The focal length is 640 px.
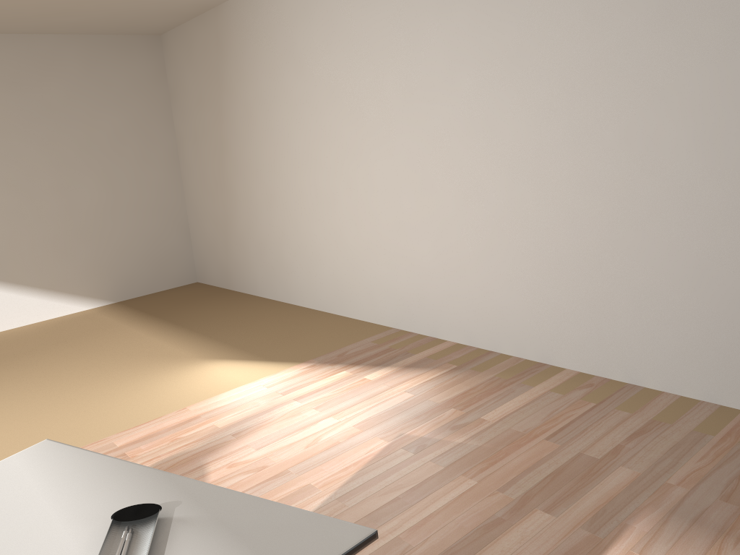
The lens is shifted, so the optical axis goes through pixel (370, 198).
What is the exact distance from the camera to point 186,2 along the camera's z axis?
17.6 feet

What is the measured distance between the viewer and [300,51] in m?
4.76

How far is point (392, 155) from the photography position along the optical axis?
4.15 metres

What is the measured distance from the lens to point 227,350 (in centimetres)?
435

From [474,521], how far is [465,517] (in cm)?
4

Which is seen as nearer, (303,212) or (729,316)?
(729,316)

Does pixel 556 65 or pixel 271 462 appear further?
pixel 556 65

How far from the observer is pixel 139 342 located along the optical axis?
4800 millimetres

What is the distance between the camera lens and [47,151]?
5.93m

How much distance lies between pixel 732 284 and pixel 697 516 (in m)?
1.01

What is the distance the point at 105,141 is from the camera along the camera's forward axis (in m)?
6.26

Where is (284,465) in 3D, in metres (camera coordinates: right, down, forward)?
(-0.36, 1.13, 2.70)

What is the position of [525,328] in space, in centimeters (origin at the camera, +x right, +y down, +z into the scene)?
(86, 72, 353)

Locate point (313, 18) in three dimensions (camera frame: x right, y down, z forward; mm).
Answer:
(-408, -1297, 4572)

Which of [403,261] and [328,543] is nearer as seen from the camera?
[328,543]

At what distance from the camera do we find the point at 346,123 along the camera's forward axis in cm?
447

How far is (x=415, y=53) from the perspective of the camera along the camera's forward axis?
12.6ft

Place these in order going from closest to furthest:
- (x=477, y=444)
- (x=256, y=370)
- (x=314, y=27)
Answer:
(x=477, y=444), (x=256, y=370), (x=314, y=27)

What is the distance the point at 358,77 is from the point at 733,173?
7.94 feet

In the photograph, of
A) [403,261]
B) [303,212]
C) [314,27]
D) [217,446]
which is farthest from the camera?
[303,212]

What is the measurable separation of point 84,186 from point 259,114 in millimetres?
2069

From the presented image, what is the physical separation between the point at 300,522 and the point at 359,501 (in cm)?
139

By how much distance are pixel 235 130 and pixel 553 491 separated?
4.25 meters
